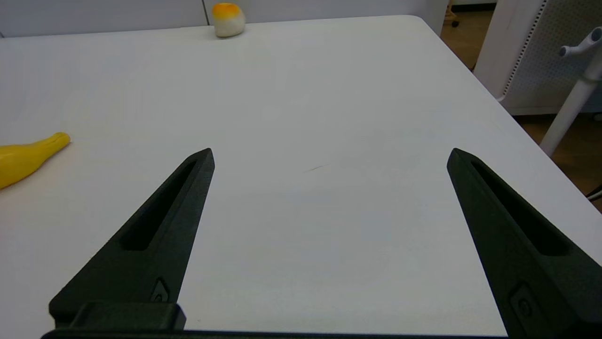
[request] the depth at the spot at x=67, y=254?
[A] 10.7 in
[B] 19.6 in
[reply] A
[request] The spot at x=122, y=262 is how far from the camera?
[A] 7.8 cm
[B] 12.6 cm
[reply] A
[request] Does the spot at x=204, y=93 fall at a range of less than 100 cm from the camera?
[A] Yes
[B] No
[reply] A
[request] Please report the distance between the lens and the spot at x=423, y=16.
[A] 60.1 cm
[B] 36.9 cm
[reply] A
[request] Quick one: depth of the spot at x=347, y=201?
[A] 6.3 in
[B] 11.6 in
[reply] B
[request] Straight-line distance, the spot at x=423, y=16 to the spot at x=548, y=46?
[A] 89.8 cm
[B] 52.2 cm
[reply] A
